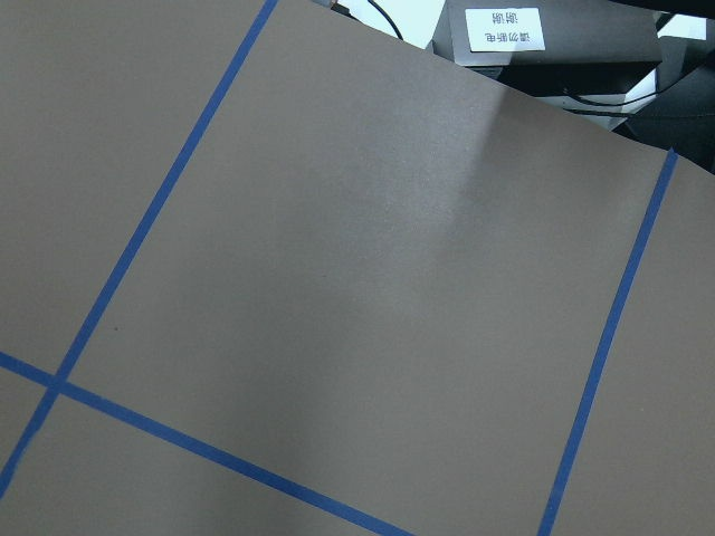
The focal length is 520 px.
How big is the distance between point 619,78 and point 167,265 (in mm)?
513

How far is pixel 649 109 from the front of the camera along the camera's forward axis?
1.847 ft

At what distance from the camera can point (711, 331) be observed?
0.451 m

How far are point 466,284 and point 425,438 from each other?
0.133 metres

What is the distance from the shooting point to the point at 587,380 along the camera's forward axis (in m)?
0.435

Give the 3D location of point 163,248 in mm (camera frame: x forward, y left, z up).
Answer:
(431, 162, 15)

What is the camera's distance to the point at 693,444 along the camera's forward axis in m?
0.431

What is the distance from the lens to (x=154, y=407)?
40.6 cm

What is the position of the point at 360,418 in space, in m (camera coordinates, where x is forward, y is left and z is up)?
(0.416, -0.002, -0.123)

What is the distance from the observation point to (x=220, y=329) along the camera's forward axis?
1.383 feet

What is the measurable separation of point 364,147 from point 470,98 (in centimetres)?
11.1

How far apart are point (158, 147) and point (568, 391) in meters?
0.407

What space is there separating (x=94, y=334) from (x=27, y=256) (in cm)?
8.7

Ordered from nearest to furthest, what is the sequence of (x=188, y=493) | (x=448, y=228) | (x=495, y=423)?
(x=188, y=493) < (x=495, y=423) < (x=448, y=228)

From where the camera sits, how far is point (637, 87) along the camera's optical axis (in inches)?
23.73

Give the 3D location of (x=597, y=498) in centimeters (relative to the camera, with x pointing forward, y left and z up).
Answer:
(41.7, -19.4, -18.9)

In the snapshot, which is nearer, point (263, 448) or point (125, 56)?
point (263, 448)

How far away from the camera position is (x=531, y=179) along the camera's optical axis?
46.6 centimetres

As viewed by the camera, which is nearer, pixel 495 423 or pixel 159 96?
pixel 495 423

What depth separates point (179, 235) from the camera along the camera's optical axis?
434mm

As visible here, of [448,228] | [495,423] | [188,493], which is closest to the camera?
[188,493]

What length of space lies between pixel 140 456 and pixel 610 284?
1.364 ft
